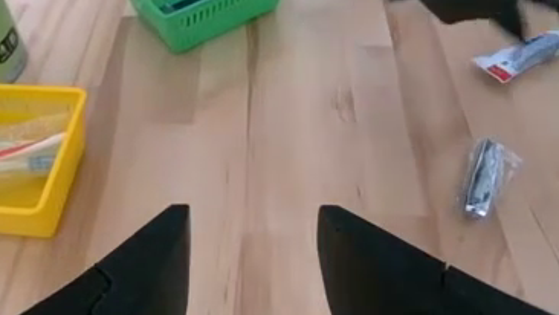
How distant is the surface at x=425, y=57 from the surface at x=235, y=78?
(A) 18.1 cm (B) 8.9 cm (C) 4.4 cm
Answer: (A)
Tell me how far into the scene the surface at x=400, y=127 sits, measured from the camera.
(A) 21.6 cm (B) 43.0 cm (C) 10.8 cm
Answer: (B)
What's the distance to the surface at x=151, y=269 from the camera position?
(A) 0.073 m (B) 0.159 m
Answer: (A)
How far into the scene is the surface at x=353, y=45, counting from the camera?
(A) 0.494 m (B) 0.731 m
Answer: (A)
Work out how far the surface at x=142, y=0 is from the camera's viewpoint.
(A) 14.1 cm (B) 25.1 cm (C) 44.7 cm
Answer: (C)
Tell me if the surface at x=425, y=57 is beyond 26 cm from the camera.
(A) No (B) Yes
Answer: (B)
